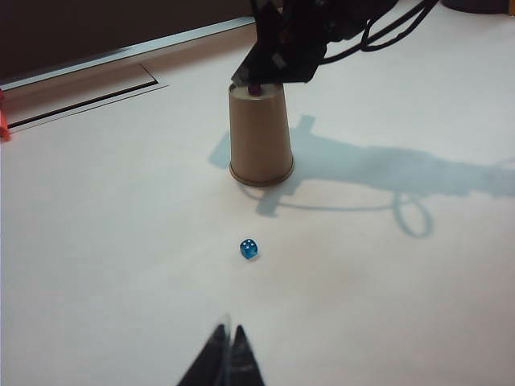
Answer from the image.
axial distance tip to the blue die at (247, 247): 18.5 cm
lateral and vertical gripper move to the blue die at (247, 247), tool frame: left: 0.7 cm, down: 11.1 cm
